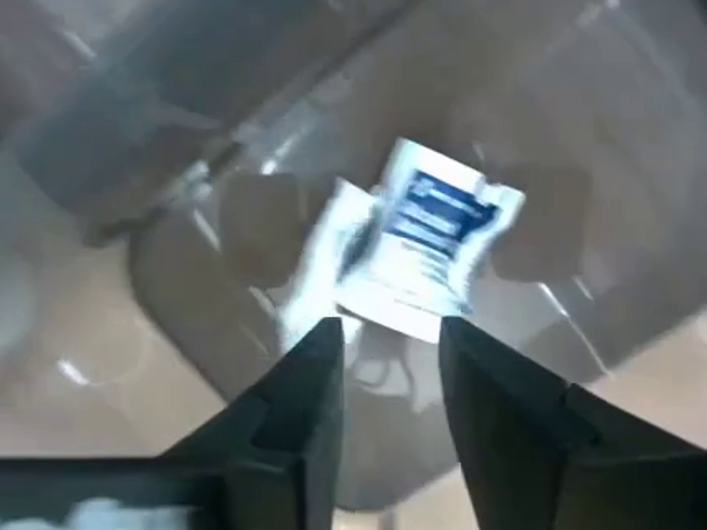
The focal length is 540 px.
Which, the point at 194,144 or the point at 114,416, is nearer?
the point at 194,144

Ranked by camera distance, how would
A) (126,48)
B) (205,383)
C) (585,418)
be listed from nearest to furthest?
1. (585,418)
2. (126,48)
3. (205,383)

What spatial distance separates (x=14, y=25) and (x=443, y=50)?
4.58 inches

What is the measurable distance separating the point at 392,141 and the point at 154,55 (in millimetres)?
68

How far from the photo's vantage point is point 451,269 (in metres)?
0.145

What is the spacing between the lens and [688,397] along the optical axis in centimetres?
16.0

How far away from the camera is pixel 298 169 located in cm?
14.9

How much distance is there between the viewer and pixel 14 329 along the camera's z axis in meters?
0.166

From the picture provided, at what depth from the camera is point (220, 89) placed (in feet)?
0.471

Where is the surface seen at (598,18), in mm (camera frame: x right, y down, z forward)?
(63, -63, 136)

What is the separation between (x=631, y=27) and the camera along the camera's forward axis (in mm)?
136

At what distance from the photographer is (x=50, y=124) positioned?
14.9cm

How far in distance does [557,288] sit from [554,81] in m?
0.057

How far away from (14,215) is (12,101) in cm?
3.3

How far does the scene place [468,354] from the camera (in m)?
0.087

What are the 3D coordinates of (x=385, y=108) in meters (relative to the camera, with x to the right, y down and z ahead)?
(0.009, -0.042, 0.144)

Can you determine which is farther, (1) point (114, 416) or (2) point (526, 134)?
(1) point (114, 416)

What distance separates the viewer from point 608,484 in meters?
0.051

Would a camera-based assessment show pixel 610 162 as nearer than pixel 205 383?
Yes

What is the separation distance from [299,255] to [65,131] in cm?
7.4

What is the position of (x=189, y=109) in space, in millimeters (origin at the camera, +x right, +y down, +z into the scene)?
(-45, -42, 145)

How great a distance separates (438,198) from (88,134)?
0.099m

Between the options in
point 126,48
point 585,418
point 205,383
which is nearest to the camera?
point 585,418
